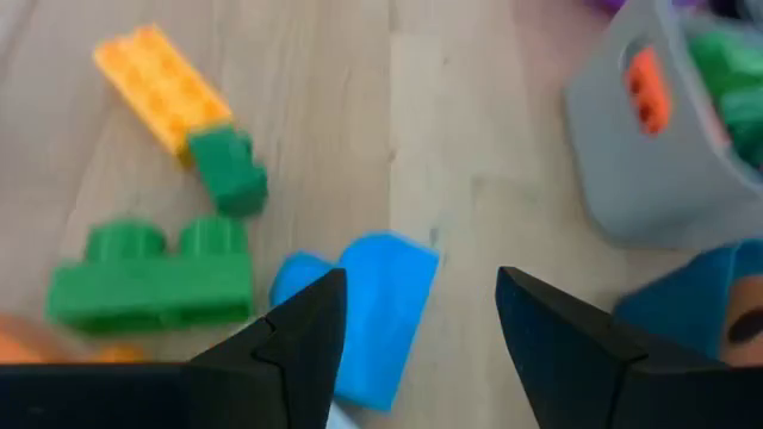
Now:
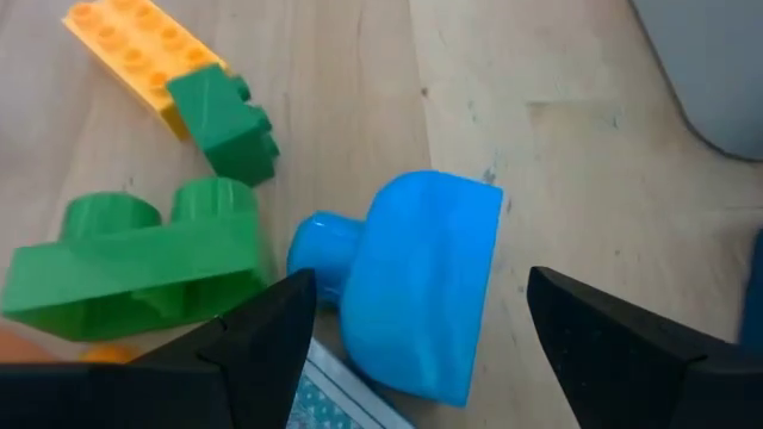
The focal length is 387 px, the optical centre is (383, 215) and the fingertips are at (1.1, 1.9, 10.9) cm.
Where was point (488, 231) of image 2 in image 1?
[423, 286]
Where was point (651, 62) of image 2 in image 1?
[566, 153]
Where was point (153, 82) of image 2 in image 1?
[170, 122]
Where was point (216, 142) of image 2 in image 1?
[224, 191]
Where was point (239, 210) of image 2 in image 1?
[235, 251]
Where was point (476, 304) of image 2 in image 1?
[407, 338]
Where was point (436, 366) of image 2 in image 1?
[371, 381]
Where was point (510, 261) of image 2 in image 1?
[438, 307]
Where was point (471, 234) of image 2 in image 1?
[412, 291]
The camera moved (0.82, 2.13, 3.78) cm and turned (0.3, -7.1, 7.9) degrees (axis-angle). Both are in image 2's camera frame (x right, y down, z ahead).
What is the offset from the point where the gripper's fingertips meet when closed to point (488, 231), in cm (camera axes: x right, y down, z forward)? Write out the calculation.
Match in image 1: (423, 286)
Lens distortion: small
Without the rotation = (423, 286) rotated by (-0.3, 7.1, -7.9) degrees = (482, 280)
Disparity in y = 280 − 231 = 49 px
Pixels from centre = 280 − 215 = 65 px
Depth = (focal length × move down − pixels from centre × move ahead) ÷ disparity = (387 × 2.13 − 65 × 3.78) ÷ 49 = (824.31 − 245.7) ÷ 49 = 578.61 ÷ 49 = 11.8 cm
Right of the camera = (x − centre x) × depth ÷ focal length = (488 − 383) × 11.8 ÷ 387 = 3.2 cm
Down from the camera = (y − centre y) × depth ÷ focal length = (231 − 215) × 11.8 ÷ 387 = 0.5 cm
From the fingertips = (right, down, depth) − fingertips = (3.2, 0.5, 11.8) − (1.1, 1.9, 10.9) = (2.1, -1.4, 0.9) cm
Would the fingertips close on that exact spot? maybe
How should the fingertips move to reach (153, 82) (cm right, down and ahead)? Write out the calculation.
Match in image 1: (170, 122)
Lens distortion: small
Without the rotation = (170, 122) rotated by (-0.3, 7.1, -7.9) degrees = (219, 155)
Disparity in y = 155 − 82 = 73 px
Pixels from centre = 155 − 215 = -60 px
Depth = (focal length × move down − pixels from centre × move ahead) ÷ disparity = (387 × 2.13 − (-60) × 3.78) ÷ 73 = (824.31 − (-226.8)) ÷ 73 = 1051.11 ÷ 73 = 14.4 cm
Right of the camera ≈ -8.7 cm
Down from the camera ≈ -5.0 cm
From the fingertips = (right, down, depth) − fingertips = (-8.7, -5.0, 14.4) − (1.1, 1.9, 10.9) = (-9.8, -6.9, 3.5) cm
Would the fingertips close on that exact spot? no
